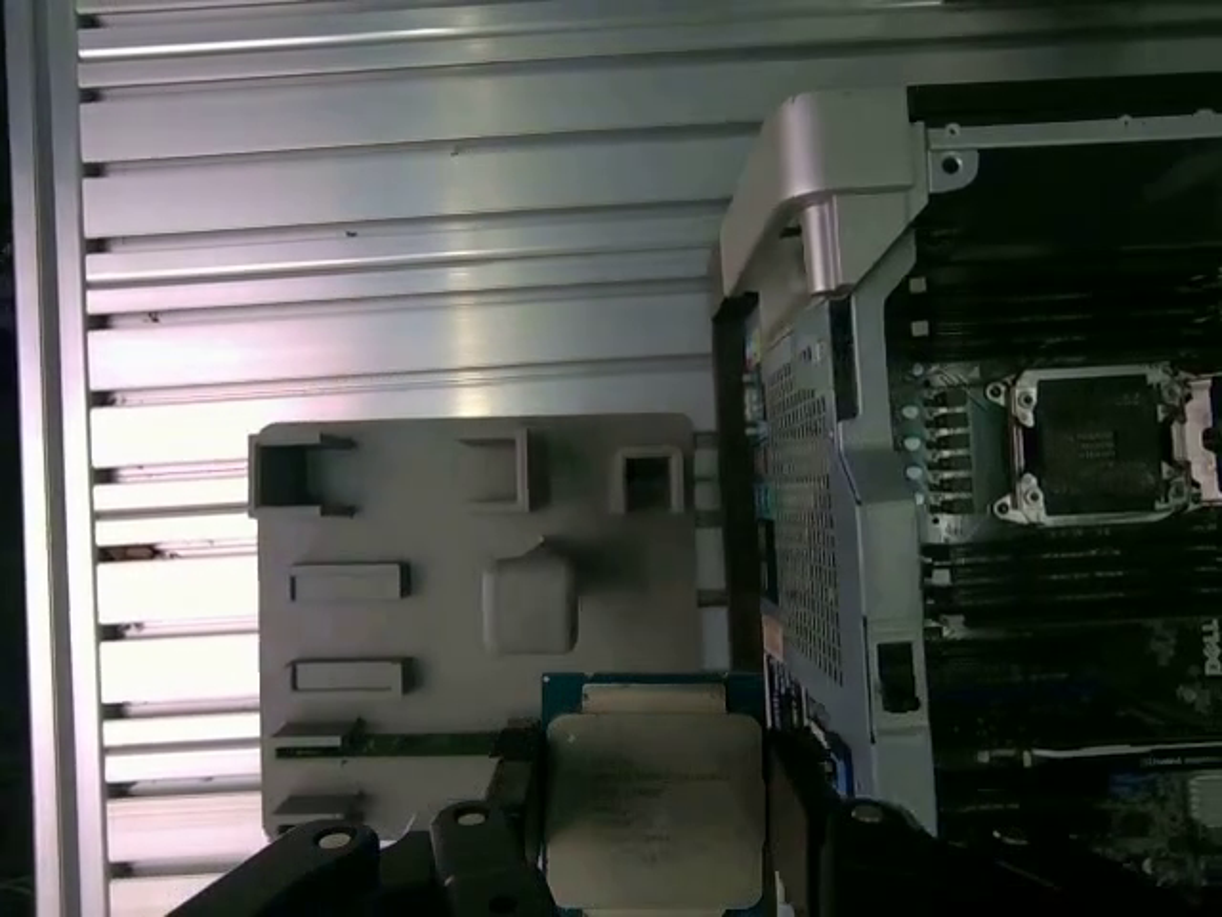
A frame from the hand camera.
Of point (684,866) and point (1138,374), point (1138,374) is lower.
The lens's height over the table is 0.379 m.
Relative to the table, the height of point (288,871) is 0.285 m.
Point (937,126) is 0.166 m above the table.
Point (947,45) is 0.000 m above the table.
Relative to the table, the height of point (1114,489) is 0.016 m.
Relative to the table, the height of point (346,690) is 0.016 m.
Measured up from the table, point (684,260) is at 0.000 m.
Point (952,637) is 0.015 m above the table.
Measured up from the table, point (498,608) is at 0.143 m.
